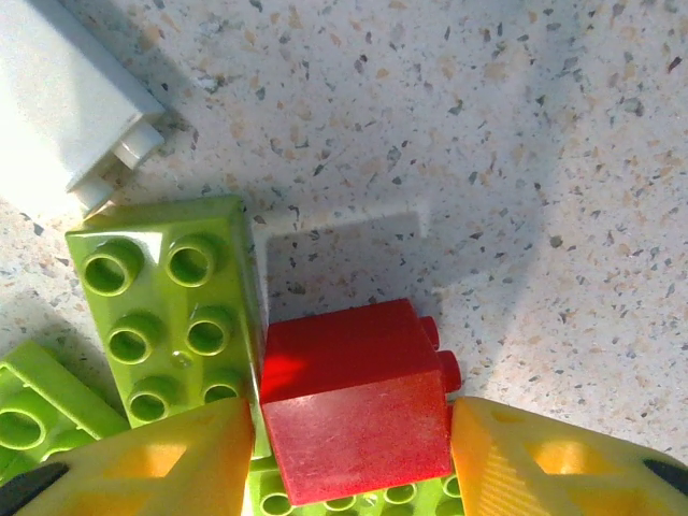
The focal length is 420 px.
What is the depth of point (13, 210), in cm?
9.5
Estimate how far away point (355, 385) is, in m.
0.086
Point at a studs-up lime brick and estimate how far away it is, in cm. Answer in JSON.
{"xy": [160, 313], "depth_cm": 8.9}
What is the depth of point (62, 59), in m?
0.073
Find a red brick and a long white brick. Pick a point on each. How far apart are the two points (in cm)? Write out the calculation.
Red brick: pixel (349, 366), depth ~ 9.2 cm
Long white brick: pixel (65, 109), depth ~ 7.6 cm
Gap across the image ~ 7.2 cm
Depth gap = 9.2 - 7.6 = 1.6 cm
Total distance = sqrt(gap across the image**2 + depth gap**2) = sqrt(7.2**2 + 1.6**2) = 7.4 cm
